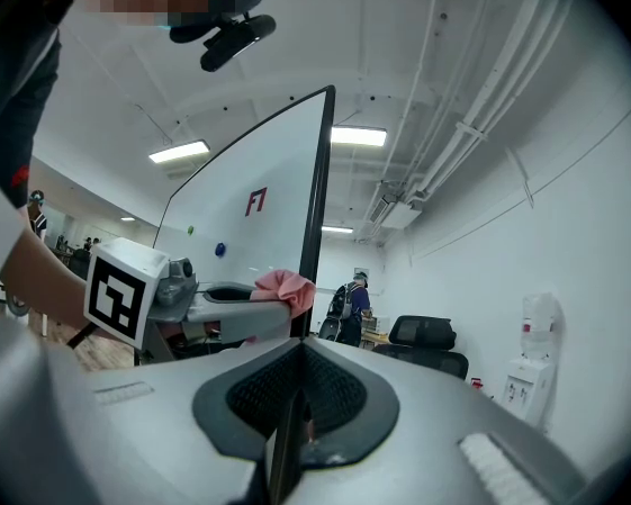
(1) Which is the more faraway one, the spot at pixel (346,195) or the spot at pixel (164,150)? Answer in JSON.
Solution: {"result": "spot at pixel (346,195)"}
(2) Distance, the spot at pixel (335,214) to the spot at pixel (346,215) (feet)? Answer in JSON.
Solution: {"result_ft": 1.1}
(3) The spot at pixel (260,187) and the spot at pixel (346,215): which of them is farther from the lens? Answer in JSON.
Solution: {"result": "spot at pixel (346,215)"}
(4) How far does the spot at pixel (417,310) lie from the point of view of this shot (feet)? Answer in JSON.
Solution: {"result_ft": 10.4}
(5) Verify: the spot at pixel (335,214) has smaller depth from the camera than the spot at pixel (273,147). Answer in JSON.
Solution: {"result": false}
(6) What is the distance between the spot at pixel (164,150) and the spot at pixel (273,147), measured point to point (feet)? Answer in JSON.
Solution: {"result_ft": 9.6}
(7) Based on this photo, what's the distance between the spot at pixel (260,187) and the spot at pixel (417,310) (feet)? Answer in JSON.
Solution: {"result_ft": 12.7}
